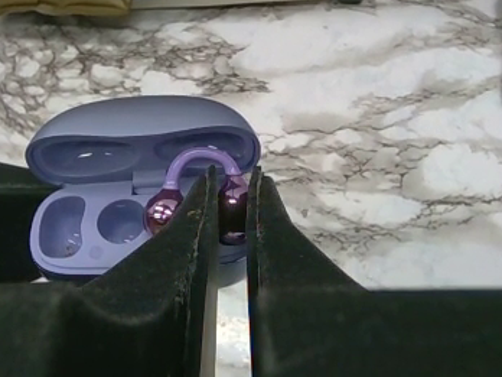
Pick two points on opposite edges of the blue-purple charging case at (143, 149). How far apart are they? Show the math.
Real span ≈ 6.0 cm
Opposite edges: (32, 228), (213, 101)
Span in pixels = √((213 − 32)² + (228 − 101)²) = 221 px
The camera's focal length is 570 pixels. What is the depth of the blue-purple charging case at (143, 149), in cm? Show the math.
Distance from the camera = focal length × real span ÷ span in pixels = 570 × 6.0 ÷ 221 = 15.5 cm
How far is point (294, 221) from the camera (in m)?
0.426
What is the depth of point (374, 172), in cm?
43.3
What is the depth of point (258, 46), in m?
0.524
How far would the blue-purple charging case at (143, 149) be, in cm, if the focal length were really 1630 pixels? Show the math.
Distance from the camera = focal length × real span ÷ span in pixels = 1630 × 6.0 ÷ 221 = 44.3 cm
